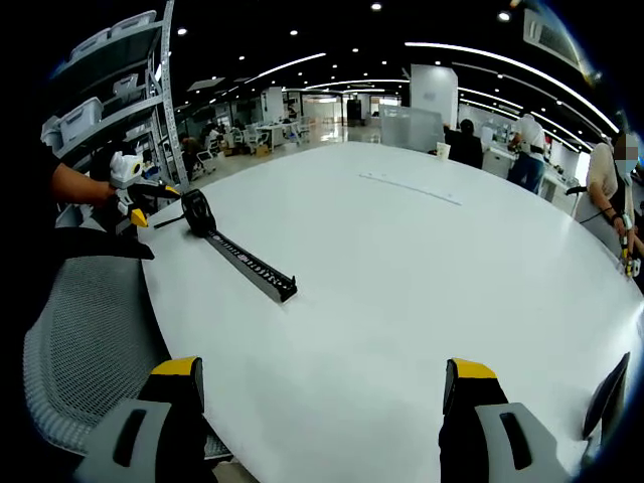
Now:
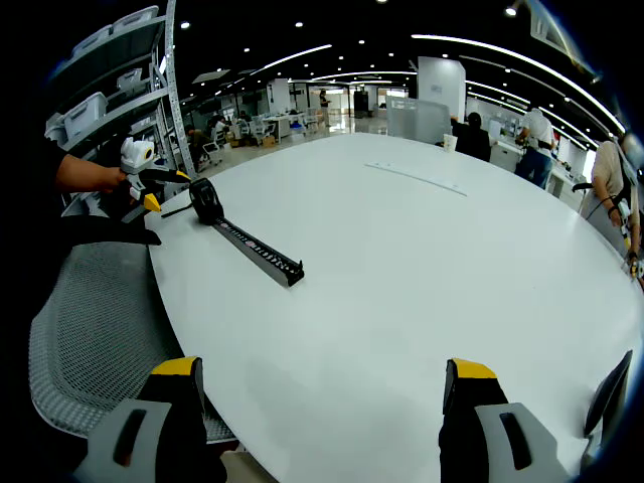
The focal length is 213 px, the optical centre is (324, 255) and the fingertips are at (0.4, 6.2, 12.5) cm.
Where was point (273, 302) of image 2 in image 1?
[266, 317]
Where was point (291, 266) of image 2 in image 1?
[283, 281]
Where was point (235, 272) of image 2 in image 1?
[228, 286]
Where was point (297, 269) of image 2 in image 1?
[290, 285]
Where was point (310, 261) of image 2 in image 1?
[303, 275]
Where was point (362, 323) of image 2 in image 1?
[357, 336]
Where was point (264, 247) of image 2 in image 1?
[256, 261]
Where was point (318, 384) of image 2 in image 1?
[314, 392]
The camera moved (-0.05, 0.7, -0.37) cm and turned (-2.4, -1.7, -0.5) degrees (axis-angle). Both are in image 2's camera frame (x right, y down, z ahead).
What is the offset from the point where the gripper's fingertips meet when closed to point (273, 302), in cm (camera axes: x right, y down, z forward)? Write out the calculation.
Same point in image 1: (266, 317)
Lens distortion: small
Corrected for the turn = (266, 317) rotated by (2.4, 1.7, 0.5) degrees = (273, 307)
Shift in y = 307 - 302 = 5 px, too small to triangulate
Depth by eye ≈ 22.7 cm
Right of the camera ≈ -5.6 cm
Down from the camera ≈ 5.1 cm
Offset = (right, down, depth) - fingertips = (-5.6, 5.1, 22.7) - (0.4, 6.2, 12.5) = (-6.0, -1.1, 10.2) cm
Would closing now pinch that exact spot? no
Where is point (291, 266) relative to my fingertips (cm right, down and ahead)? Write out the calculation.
Same point in image 1: (283, 281)
Lens distortion: small
Corrected for the turn = (283, 281) rotated by (2.4, 1.7, 0.5) degrees = (289, 272)
Shift in y = 272 - 266 = 6 px, too small to triangulate
Depth by eye ≈ 25.1 cm
Right of the camera = (x - centre x) × depth / focal length = (291 - 324) × 25.1 / 213 = -3.9 cm
Down from the camera = (y - centre y) × depth / focal length = (266 - 255) × 25.1 / 213 = 1.3 cm
Offset = (right, down, depth) - fingertips = (-3.9, 1.3, 25.1) - (0.4, 6.2, 12.5) = (-4.3, -4.9, 12.6) cm
Would closing now pinch that exact spot? no
